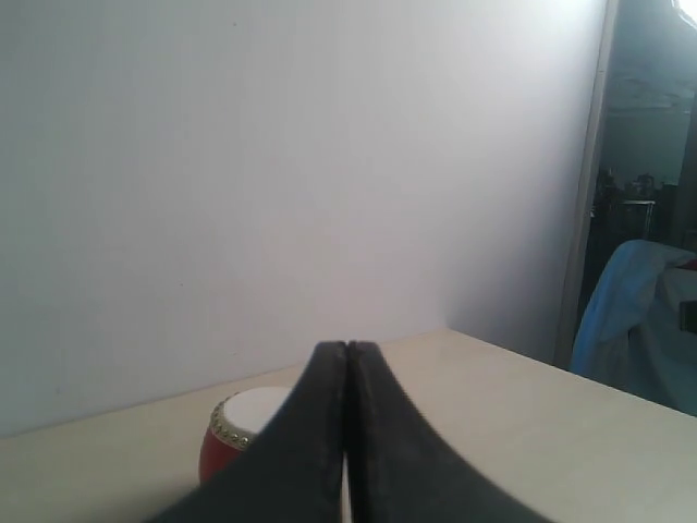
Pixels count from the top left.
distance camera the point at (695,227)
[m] 2.005 m
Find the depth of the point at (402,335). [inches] 43.0 in
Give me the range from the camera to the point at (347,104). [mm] 894 mm
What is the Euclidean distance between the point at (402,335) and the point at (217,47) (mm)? 650 mm
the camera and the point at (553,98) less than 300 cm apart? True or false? True
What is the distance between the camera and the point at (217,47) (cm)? 73.1 cm
